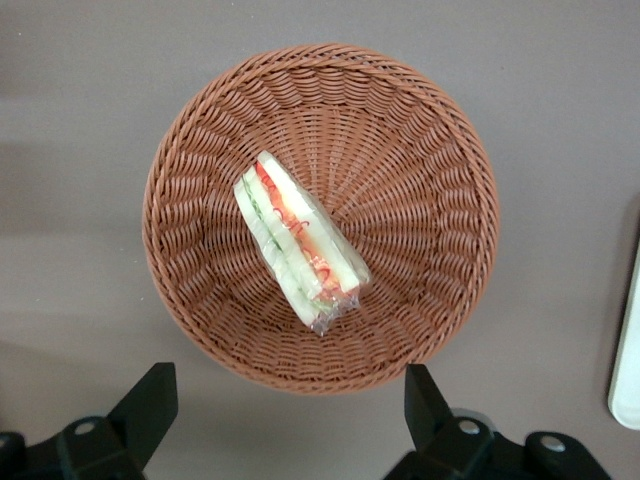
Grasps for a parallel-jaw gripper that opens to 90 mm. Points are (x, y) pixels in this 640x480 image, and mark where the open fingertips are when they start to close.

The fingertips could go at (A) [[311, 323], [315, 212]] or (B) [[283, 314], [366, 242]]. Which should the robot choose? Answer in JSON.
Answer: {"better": "B", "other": "slips"}

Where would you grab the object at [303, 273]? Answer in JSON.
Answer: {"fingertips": [[264, 289], [350, 224]]}

